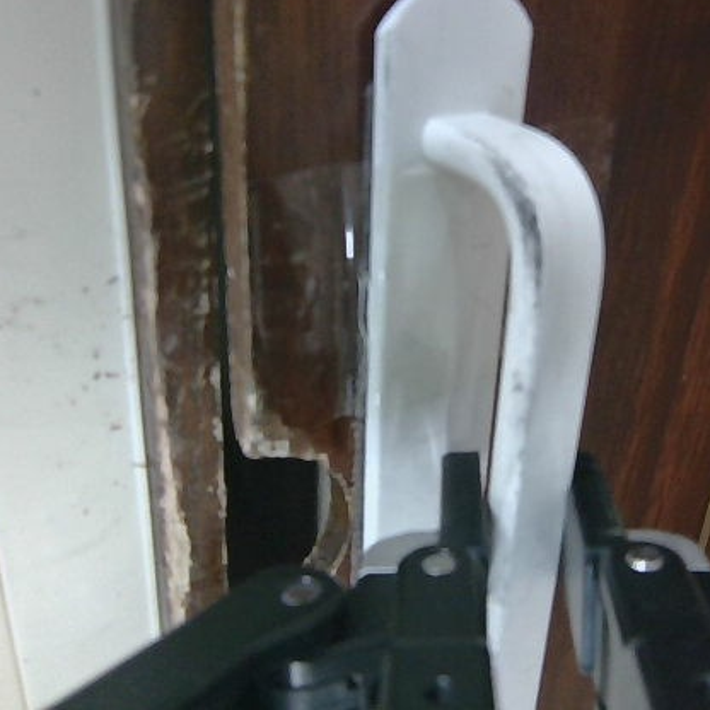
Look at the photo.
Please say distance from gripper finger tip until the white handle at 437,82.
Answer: 3.2in
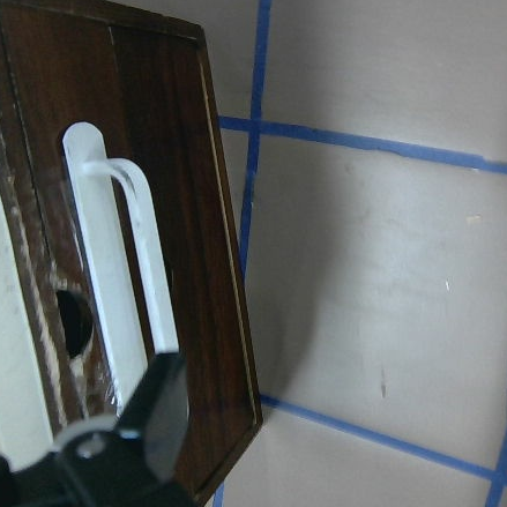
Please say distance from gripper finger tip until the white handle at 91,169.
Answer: 7.5in
